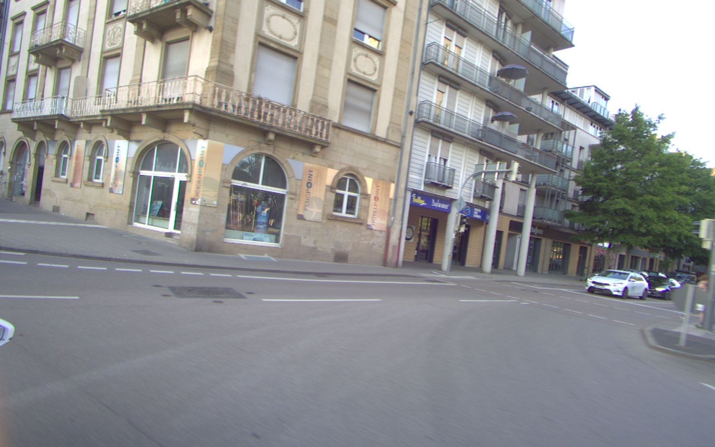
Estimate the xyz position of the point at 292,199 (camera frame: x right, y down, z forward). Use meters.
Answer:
(-2.64, -1.28, 14.65)

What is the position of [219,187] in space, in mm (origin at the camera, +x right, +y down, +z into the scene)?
(-4953, -1590, 13073)

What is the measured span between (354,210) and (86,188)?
1251 cm

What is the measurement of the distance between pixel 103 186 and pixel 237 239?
297 inches

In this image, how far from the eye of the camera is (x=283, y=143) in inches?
560

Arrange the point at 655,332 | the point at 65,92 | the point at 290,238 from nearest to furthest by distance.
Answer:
the point at 655,332, the point at 290,238, the point at 65,92

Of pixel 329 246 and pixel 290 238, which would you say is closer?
pixel 290 238

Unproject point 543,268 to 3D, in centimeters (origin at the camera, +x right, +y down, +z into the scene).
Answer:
(1657, 304, 3306)

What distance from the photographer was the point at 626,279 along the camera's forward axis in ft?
64.7

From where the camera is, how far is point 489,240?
74.7 feet

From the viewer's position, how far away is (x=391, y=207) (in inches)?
687

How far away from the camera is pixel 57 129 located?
19141mm

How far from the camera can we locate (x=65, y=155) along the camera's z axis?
1899 cm

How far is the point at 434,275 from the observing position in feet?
57.6

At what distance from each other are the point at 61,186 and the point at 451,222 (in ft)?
66.7

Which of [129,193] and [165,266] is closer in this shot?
[165,266]

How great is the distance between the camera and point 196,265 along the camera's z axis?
10947mm

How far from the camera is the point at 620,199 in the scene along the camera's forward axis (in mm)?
27186

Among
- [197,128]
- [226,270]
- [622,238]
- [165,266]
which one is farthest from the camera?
[622,238]

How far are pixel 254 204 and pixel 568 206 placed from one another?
31089 millimetres

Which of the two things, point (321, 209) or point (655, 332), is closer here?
point (655, 332)

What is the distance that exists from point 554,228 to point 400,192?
2245 centimetres

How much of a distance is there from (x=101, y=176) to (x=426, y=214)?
1804 cm
